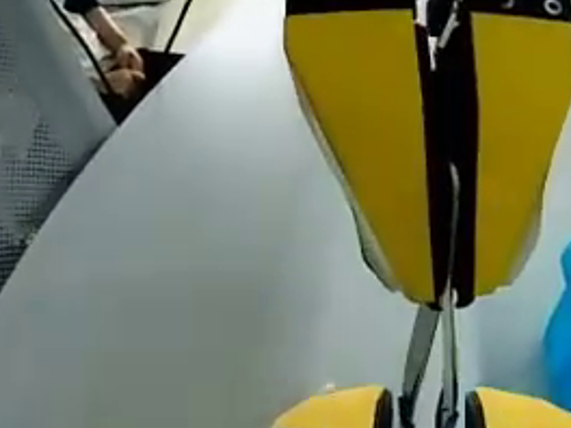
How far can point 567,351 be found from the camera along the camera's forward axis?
0.429ft

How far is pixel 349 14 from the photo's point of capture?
0.067 meters

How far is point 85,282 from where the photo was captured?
214 mm

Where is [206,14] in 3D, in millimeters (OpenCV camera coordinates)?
(-585, -1262, 2781)

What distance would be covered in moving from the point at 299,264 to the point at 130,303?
0.082 m

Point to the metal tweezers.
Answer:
(422, 342)

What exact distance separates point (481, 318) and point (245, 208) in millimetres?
131

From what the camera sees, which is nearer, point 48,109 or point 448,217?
point 448,217

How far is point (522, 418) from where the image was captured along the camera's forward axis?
8.2cm

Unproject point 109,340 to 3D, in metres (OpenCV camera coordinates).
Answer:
(-0.081, 0.055, 0.189)

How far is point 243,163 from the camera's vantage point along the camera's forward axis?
27.2cm

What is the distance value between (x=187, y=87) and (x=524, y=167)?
32.7 centimetres

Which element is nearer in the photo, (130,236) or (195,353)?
(195,353)

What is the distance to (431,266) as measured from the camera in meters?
0.067

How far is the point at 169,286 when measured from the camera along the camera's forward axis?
208mm

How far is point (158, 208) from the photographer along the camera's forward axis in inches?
9.82

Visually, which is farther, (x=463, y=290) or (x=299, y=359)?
(x=299, y=359)

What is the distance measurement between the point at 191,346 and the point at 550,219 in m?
0.189
